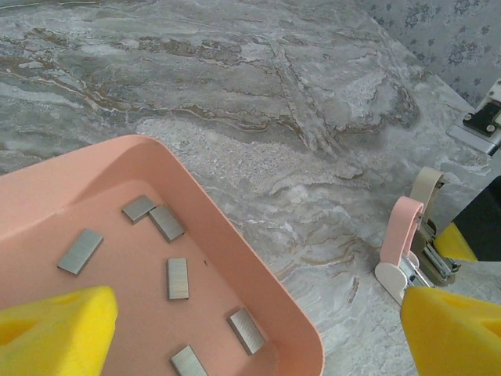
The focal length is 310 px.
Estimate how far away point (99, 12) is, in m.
0.317
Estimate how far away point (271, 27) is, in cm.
42.7
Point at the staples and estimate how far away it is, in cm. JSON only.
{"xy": [178, 279], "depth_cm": 19.5}
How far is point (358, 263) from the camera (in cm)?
26.1
